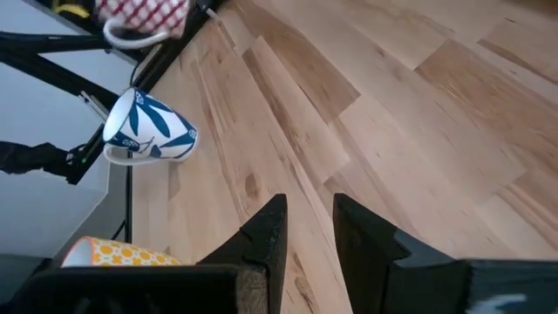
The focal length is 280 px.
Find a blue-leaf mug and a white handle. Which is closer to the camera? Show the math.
Blue-leaf mug: pixel (148, 130), depth ≈ 37.2 cm
White handle: pixel (125, 161), depth ≈ 41.6 cm
Depths: 37.2 < 41.6
Closer to the camera: blue-leaf mug
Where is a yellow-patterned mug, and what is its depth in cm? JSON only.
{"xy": [93, 252], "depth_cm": 26.9}
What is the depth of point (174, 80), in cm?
58.5
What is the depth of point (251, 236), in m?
0.070
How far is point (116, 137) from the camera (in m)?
0.358
